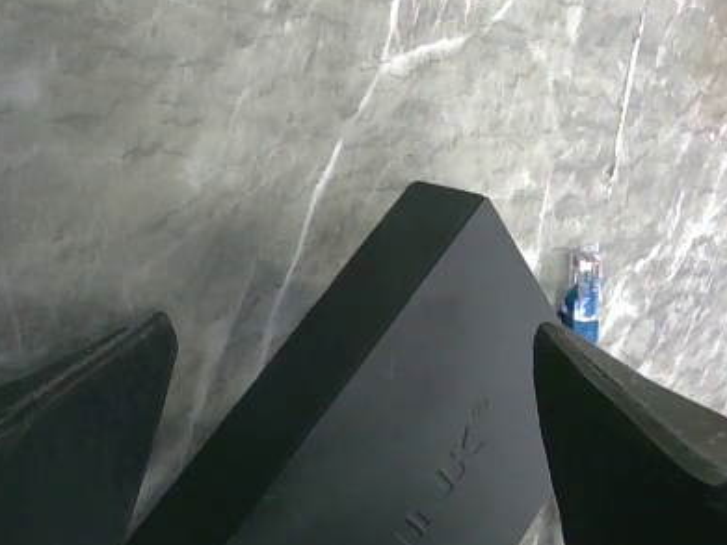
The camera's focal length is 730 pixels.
Q: Work out how far pixel [424, 413] is from the camera's viewpoint.
A: Estimated at 17.6 centimeters.
Q: Between pixel [424, 413] and pixel [216, 465], what's the distance?
A: Best guess: 5.0 centimeters.
Q: I want the one farther from the camera, pixel [566, 317] or pixel [363, 77].
A: The more distant is pixel [566, 317].
Q: Is pixel [590, 387] or pixel [216, 465] the nearer one?
A: Closer: pixel [590, 387]
Q: Taking depth into account, what's the distance between pixel [590, 387] and pixel [363, 77]?
A: About 9.6 centimeters apart.
Q: Please tell me the depth of pixel [391, 15] as seen from the camera.
A: I'd estimate 17.3 centimeters.
Q: Quick one: depth of pixel [157, 326]?
A: Depth: 14.8 centimeters.
